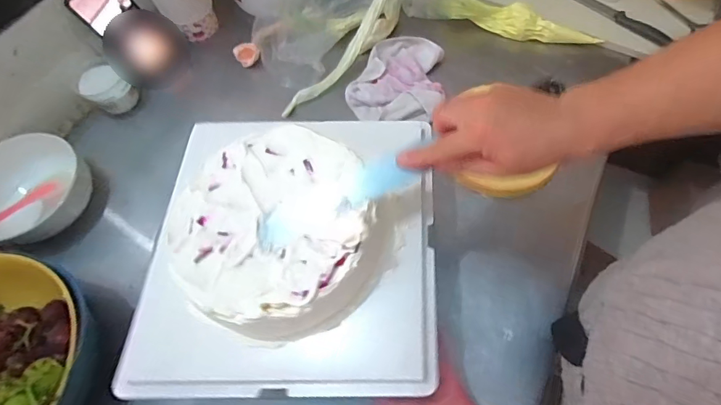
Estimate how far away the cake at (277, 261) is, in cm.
40.6
